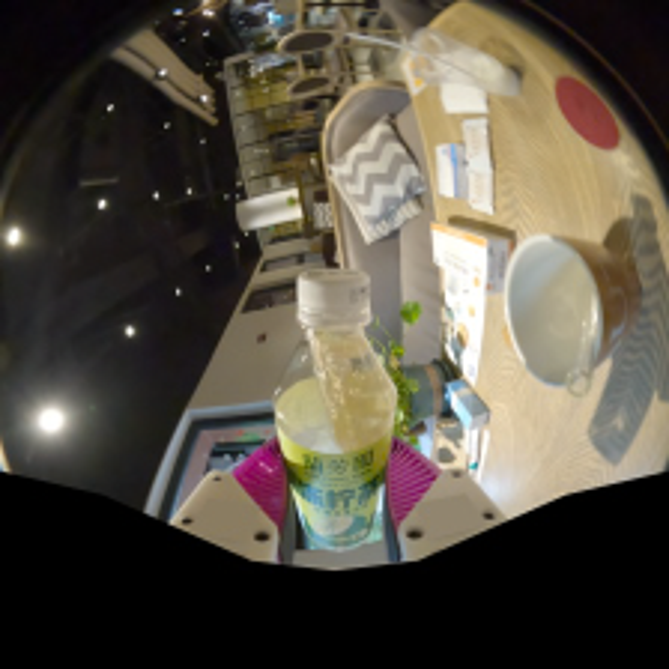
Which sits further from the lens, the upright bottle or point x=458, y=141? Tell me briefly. My answer is point x=458, y=141.
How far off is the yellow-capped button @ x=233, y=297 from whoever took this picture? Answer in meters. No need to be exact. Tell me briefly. I don't see any yellow-capped button in this image.
